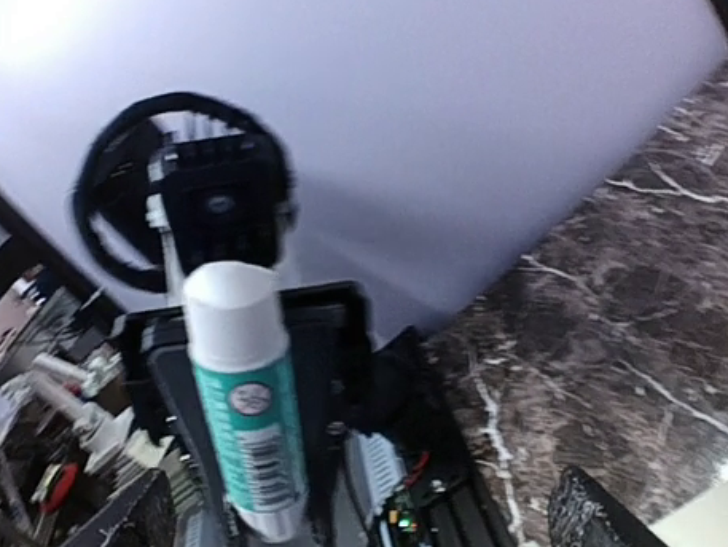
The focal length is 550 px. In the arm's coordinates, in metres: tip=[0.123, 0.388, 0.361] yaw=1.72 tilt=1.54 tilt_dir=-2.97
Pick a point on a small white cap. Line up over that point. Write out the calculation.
Small white cap: at (231, 297)
Spot straight below the gripper: below the image
Error right in the image ≈ -0.009 m
Error up in the image ≈ 0.037 m
Image right, in the arm's axes = (cos(yaw), sin(yaw)) = (cos(1.72), sin(1.72)) = (-0.149, 0.989)
Image up, in the arm's axes = (-sin(yaw), cos(yaw)) = (-0.989, -0.149)
Move = error right * image right + error up * image up = -0.009 * (-0.149, 0.989) + 0.037 * (-0.989, -0.149) = (-0.035, -0.014) m
New position = tip + move = (0.123, 0.388) + (-0.035, -0.014) = (0.088, 0.374) m
Distance to move = sqrt((-0.035)^2 + (-0.014)^2) = 0.038 m
Lined up to begin with (within 0.02 m)? 0.038 >= 0.02, so no
